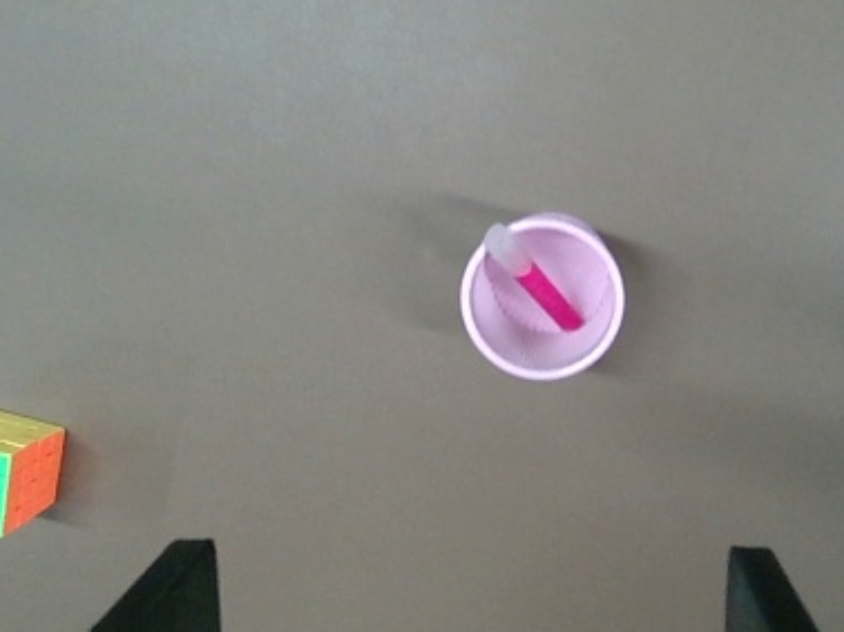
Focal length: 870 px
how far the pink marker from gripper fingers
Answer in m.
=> about 0.341 m
